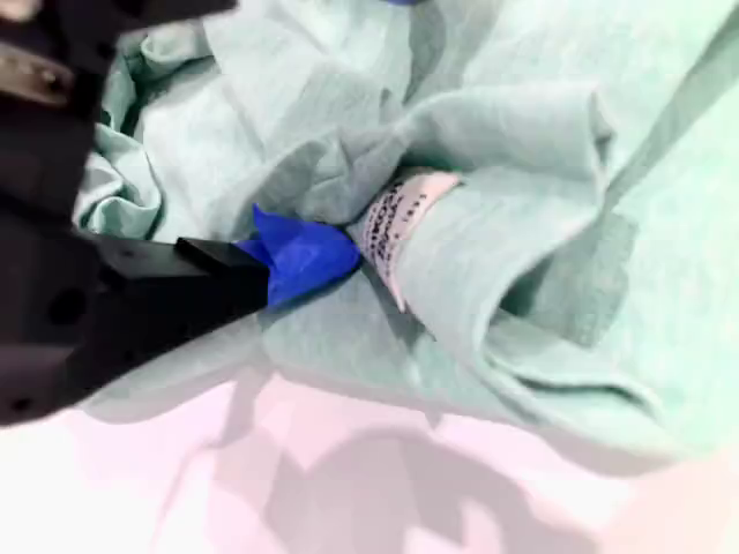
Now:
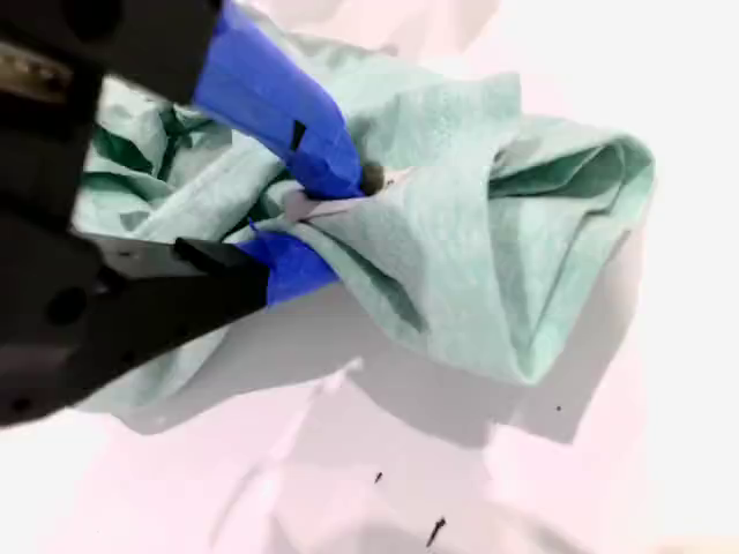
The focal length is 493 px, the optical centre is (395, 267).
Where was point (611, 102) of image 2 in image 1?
out of view
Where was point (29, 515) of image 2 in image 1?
out of view
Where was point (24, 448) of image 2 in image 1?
[115, 499]
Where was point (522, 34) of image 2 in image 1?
out of view
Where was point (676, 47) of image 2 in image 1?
out of view
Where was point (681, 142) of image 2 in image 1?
out of view
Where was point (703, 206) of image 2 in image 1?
out of view
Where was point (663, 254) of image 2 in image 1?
out of view
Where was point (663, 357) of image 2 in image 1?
out of view
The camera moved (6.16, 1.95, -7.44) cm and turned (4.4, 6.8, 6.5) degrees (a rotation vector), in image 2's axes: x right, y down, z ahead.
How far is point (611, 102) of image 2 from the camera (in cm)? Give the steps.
Same point in image 1: out of view, so can't triangulate
Estimated depth ≈ 14.7 cm
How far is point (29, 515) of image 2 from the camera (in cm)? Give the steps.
Same point in image 1: out of view, so can't triangulate
Estimated depth ≈ 20.7 cm
